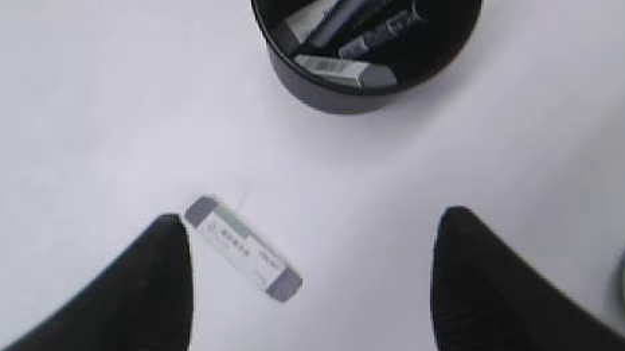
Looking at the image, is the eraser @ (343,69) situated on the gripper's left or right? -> right
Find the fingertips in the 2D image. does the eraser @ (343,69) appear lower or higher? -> higher
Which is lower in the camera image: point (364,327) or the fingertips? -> point (364,327)
